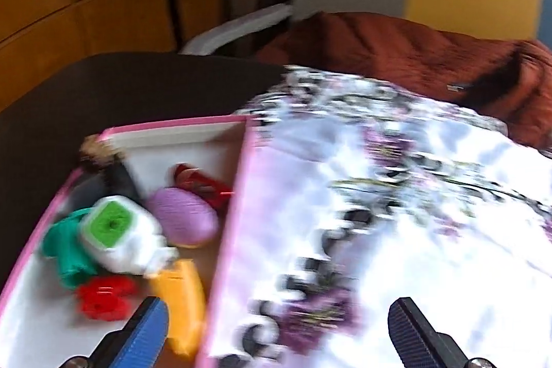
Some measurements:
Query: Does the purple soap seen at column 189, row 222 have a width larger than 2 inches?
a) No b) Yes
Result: a
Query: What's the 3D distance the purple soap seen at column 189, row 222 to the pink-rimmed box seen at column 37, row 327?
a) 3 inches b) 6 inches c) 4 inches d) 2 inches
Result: b
